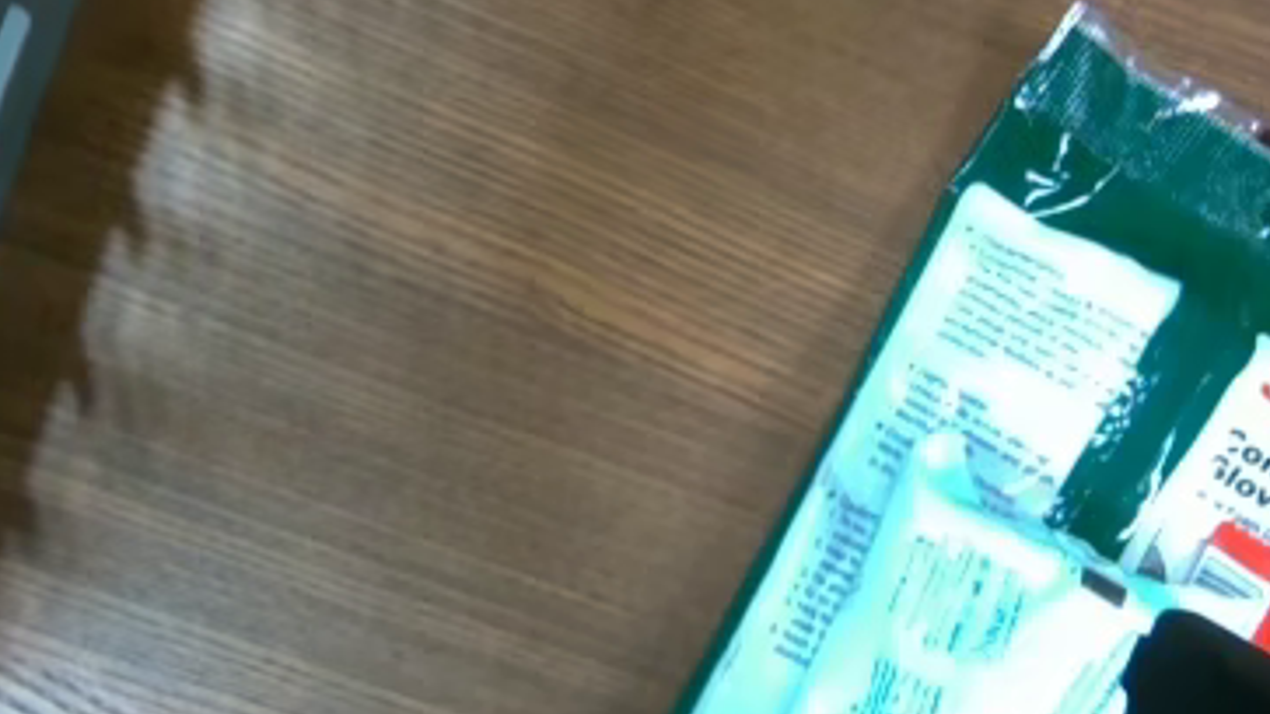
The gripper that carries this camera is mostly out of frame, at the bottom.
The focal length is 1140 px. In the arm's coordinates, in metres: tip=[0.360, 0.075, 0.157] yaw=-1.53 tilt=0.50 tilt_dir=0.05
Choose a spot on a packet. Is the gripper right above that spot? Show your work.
Packet: at (1201, 369)
Where the gripper would land: (537, 457)
Error right in the image ≈ 0.149 m
Error up in the image ≈ 0.022 m
Image right, in the arm's axes = (cos(yaw), sin(yaw)) = (cos(-1.53), sin(-1.53)) = (0.041, -0.999)
Image up, in the arm's axes = (-sin(yaw), cos(yaw)) = (0.999, 0.041)
Move = error right × image right + error up × image up = 0.149 × (0.041, -0.999) + 0.022 × (0.999, 0.041) = (0.028, -0.148) m
New position = tip + move = (0.360, 0.075) + (0.028, -0.148) = (0.388, -0.073) m
Distance to move = √(0.028² + (-0.148)²) = 0.151 m
Lined up (within 0.02 m)? 0.151 ≥ 0.02, so no
